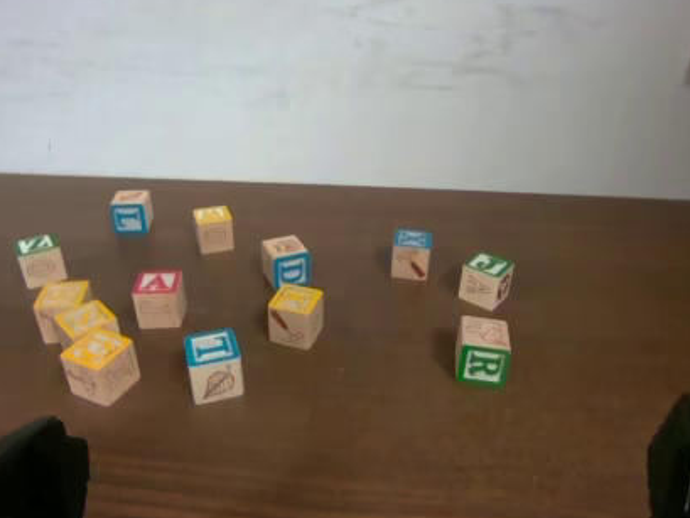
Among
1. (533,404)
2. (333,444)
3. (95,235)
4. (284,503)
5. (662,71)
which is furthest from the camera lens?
(662,71)

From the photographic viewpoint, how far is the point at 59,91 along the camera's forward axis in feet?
1.907

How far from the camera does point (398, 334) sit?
39.5cm

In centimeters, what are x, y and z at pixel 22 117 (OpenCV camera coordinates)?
(-35.7, -15.7, 59.7)

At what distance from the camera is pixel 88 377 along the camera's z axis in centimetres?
31.9

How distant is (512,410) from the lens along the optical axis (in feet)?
1.099

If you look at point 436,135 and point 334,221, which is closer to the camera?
point 334,221

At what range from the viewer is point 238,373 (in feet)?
1.084

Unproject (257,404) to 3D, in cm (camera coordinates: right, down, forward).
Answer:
(-5.3, 8.8, 33.3)

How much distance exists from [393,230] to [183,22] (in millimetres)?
296

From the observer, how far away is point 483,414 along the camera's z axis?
331 mm

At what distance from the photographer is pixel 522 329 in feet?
1.326

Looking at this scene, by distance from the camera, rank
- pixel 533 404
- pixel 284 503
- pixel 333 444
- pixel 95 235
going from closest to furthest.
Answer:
1. pixel 284 503
2. pixel 333 444
3. pixel 533 404
4. pixel 95 235

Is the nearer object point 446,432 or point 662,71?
point 446,432

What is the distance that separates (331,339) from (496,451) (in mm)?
133

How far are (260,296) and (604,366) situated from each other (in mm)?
254

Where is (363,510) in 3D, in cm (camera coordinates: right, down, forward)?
(0.9, 12.5, 27.4)

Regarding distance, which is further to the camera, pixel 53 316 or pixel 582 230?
pixel 582 230

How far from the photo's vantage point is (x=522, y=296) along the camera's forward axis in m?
0.444

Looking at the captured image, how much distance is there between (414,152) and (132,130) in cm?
31.3

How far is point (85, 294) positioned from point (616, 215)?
51.5cm

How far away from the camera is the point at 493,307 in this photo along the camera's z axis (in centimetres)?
42.2

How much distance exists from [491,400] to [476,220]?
0.836ft
